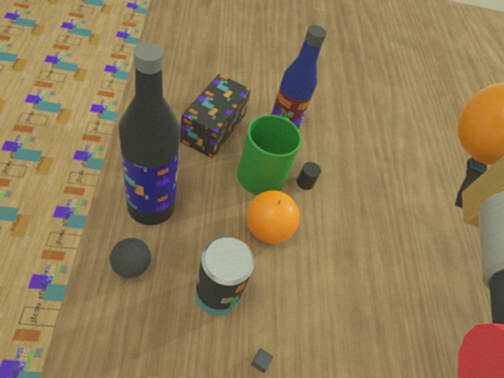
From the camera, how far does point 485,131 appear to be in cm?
39.3

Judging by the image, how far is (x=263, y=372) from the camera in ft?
1.829

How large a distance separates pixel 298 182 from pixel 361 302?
0.232 metres

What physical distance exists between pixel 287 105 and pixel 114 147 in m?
0.311

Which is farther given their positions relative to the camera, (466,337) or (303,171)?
(303,171)

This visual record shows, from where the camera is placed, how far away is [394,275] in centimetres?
68.7

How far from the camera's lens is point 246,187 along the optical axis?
28.49 inches

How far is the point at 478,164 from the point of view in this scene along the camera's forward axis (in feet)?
1.442

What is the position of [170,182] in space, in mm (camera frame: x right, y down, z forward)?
(-115, -9, 587)

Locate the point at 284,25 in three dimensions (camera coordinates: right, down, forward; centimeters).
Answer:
(8.1, -40.7, 103.7)

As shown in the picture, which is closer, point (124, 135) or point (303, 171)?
point (124, 135)

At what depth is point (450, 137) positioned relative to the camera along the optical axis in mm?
911

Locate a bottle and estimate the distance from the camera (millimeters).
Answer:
(300,79), 686 millimeters

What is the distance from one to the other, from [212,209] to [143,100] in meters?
0.267

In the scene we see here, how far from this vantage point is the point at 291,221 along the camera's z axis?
0.631 metres

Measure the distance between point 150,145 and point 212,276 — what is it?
17.4cm

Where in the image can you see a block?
(262, 360)

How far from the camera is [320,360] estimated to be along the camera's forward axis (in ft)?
1.922

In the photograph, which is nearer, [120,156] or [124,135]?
[124,135]
